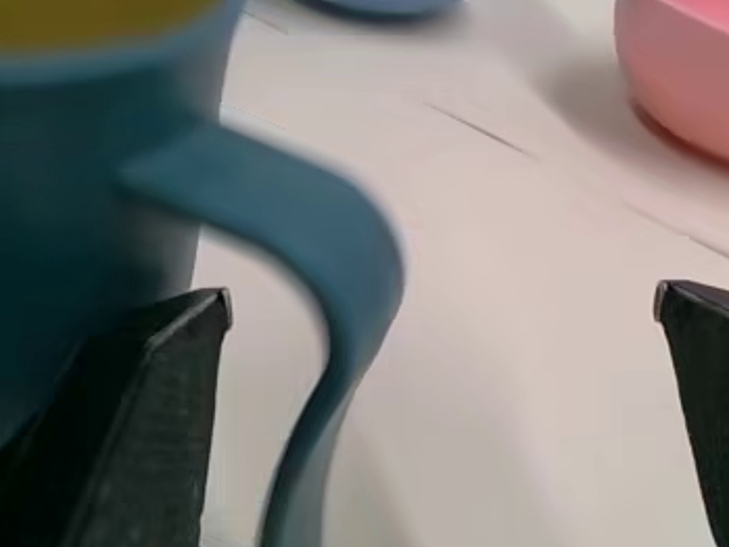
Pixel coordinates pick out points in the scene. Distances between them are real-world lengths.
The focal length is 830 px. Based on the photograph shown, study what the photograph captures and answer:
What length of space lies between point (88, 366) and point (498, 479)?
0.367ft

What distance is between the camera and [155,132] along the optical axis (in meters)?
0.08

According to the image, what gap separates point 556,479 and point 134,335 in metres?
0.12

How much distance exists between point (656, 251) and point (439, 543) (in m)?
0.15

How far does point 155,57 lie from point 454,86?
0.27 metres

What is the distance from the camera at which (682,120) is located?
0.30 meters

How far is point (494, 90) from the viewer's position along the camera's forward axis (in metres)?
0.34

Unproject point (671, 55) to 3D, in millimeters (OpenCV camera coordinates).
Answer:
(108, -77, 283)

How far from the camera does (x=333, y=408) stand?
98 mm

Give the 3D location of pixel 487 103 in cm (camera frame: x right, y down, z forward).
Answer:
(4.9, -6.8, 32.5)

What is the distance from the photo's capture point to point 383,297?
97 millimetres

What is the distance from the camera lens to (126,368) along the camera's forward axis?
0.07 meters

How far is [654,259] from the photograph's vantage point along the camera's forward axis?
0.842ft

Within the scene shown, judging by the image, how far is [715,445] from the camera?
85 mm

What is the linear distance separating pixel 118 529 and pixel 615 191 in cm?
25.3

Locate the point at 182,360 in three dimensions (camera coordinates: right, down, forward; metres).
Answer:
(-0.018, 0.009, 0.083)

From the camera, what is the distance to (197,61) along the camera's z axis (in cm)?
8.3
